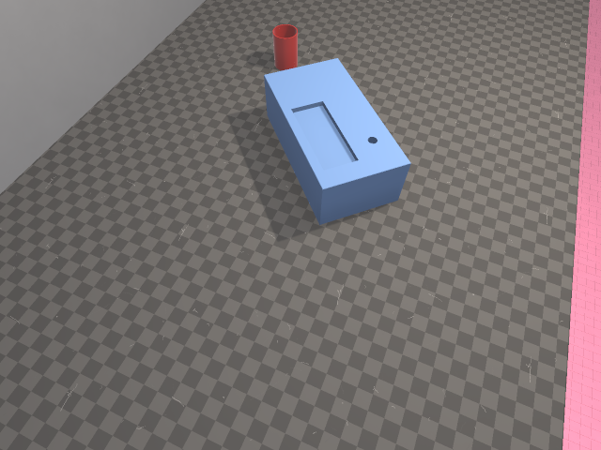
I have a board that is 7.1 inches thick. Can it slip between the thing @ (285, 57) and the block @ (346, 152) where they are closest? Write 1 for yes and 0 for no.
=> 0
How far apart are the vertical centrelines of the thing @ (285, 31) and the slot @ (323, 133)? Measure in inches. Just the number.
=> 9.5
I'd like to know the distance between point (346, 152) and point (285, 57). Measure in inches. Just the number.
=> 10.1
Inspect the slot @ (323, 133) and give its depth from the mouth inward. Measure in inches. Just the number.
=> 0.3
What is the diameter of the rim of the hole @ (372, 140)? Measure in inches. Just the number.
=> 0.5
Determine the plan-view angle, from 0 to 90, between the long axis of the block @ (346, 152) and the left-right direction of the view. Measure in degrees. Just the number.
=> 69
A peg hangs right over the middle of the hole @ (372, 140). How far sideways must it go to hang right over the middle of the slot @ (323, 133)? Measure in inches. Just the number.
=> 2.3
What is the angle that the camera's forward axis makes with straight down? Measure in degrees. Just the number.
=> 33
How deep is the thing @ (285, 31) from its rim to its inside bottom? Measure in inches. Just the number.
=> 2.0
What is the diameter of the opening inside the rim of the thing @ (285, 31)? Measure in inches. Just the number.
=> 1.4
